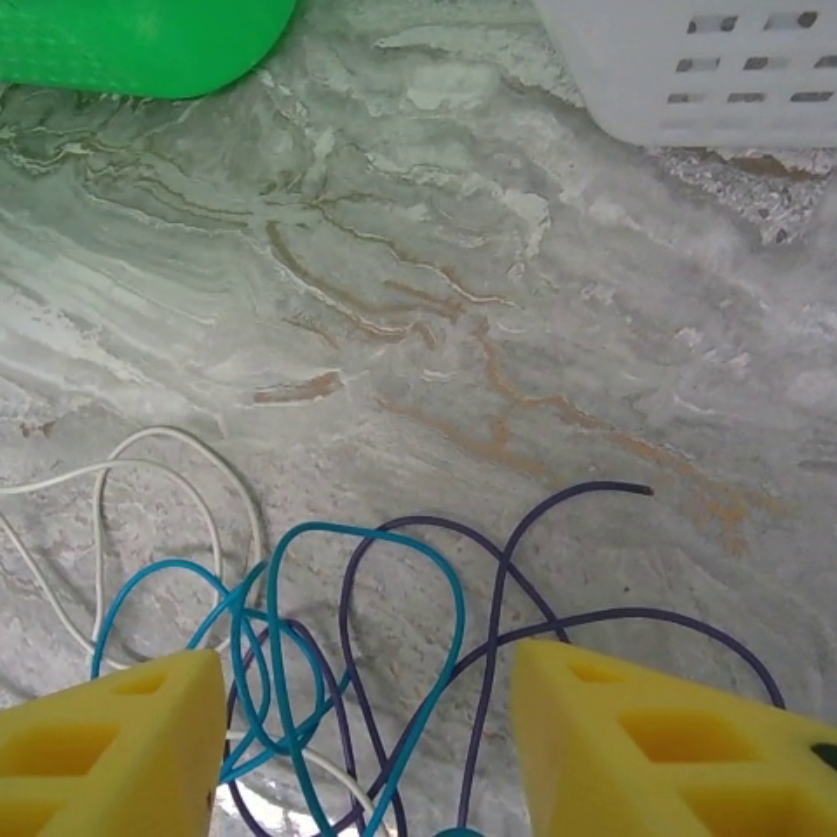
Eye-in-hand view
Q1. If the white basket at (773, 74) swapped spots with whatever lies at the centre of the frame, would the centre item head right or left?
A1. right

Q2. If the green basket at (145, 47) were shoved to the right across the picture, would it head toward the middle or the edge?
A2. the middle

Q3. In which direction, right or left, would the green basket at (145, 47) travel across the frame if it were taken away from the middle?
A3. left

